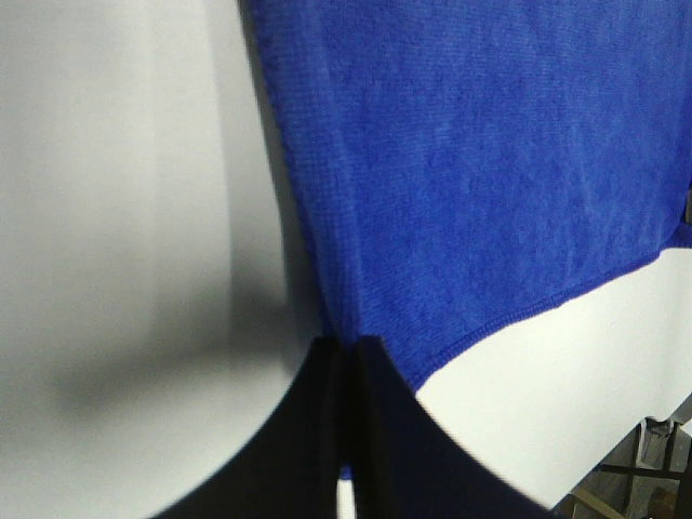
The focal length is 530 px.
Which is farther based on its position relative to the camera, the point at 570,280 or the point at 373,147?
the point at 570,280

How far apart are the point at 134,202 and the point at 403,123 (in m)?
0.07

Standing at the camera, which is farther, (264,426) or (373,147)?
(373,147)

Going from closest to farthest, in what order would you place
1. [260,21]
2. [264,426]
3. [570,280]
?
[264,426], [260,21], [570,280]

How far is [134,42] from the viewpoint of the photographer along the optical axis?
0.307 feet

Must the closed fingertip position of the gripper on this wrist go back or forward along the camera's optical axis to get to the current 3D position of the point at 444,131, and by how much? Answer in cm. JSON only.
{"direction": "forward", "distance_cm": 2.7}

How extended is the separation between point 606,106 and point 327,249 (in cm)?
14.8

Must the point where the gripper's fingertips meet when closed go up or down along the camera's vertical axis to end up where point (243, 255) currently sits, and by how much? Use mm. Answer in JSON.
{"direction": "up", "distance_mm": 27}

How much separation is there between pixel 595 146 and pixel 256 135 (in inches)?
6.00

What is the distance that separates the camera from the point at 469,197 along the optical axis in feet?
0.53

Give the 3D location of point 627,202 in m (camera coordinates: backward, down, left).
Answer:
(-0.243, -0.015, -0.128)

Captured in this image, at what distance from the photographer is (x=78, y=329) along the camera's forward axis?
9.7cm

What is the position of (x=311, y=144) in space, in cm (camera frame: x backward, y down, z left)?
(-11.4, -2.0, 0.7)

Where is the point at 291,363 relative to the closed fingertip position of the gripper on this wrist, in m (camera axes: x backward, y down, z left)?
(-0.012, 0.000, 0.013)

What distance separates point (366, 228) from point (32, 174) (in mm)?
73

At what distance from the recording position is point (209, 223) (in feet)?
0.36

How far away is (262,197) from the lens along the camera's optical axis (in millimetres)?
117

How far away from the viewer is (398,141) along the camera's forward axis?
5.35 inches

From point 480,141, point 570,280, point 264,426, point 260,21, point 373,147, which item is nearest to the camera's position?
point 264,426

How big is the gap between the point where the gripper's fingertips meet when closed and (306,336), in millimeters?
17

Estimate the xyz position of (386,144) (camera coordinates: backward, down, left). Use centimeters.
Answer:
(-13.3, -2.3, -1.1)

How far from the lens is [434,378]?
17.6 cm

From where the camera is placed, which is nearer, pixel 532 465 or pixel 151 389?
pixel 151 389

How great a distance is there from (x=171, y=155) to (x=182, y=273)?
24 mm

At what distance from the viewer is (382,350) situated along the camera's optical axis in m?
0.11

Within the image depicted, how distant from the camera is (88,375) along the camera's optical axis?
3.95 inches

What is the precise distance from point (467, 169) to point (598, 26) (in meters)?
0.08
